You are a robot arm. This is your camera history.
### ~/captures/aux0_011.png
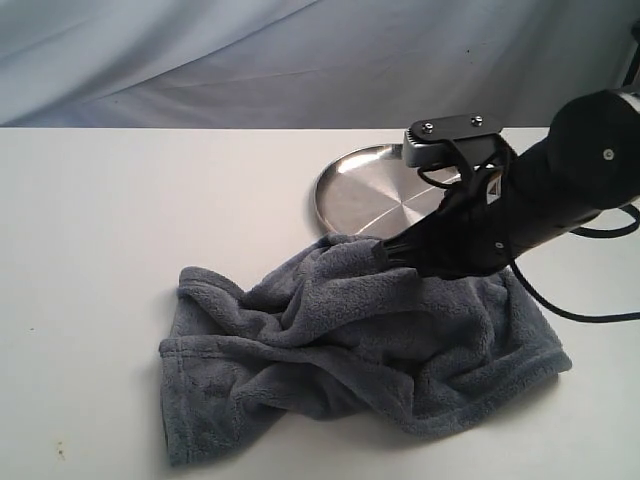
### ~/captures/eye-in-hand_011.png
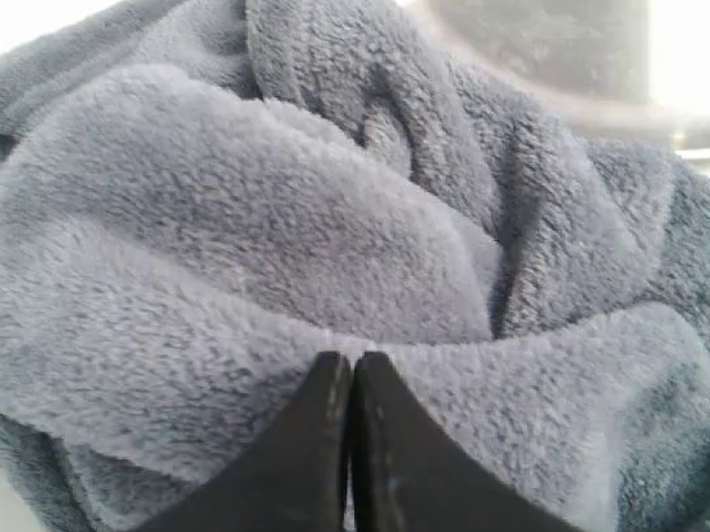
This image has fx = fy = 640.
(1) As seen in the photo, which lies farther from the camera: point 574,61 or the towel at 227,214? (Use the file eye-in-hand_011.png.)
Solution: Point 574,61
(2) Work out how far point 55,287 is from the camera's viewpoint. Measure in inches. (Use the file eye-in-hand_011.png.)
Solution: 6.1 inches
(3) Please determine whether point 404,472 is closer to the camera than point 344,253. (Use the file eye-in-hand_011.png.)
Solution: Yes
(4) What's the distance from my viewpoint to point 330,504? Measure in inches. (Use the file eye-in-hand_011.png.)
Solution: 2.7 inches
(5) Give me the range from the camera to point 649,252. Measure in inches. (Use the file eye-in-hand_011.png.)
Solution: 7.4 inches
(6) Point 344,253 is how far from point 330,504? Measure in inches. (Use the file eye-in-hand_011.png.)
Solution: 3.5 inches
